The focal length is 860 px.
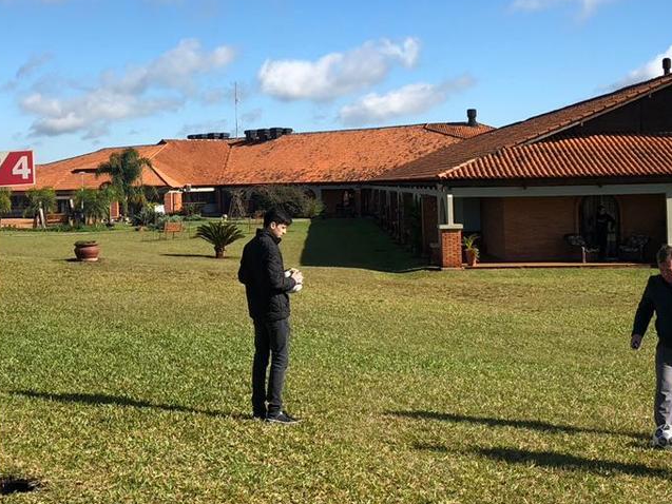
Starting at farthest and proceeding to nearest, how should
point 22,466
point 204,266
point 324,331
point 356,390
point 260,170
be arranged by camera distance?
point 260,170
point 204,266
point 324,331
point 356,390
point 22,466

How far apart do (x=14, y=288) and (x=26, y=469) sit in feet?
39.5

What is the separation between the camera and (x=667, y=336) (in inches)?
293

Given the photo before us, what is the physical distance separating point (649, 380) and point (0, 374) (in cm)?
748

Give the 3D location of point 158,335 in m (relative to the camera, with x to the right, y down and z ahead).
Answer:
(-2.62, 1.23, 12.63)

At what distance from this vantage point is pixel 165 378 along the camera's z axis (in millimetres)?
9785

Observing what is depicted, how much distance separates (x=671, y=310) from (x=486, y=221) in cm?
2034

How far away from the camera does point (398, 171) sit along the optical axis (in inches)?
1491

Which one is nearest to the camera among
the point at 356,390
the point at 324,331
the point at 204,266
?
the point at 356,390

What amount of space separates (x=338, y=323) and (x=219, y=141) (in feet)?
201

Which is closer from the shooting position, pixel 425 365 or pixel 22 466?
pixel 22 466

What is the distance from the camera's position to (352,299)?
57.8ft

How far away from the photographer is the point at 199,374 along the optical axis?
1000cm

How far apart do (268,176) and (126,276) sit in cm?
4313

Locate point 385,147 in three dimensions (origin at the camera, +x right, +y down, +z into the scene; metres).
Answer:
(3.58, -7.73, 63.27)

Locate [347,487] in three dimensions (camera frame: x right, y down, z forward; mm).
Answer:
(66, 1642, 6251)

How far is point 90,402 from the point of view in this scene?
858 cm

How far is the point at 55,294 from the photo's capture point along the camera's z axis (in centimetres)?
1689

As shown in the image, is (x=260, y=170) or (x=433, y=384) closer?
(x=433, y=384)

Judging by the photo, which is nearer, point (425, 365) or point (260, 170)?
point (425, 365)

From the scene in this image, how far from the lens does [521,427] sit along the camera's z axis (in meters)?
8.13

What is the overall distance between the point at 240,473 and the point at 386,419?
2126 millimetres

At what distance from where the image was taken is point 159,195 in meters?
60.4
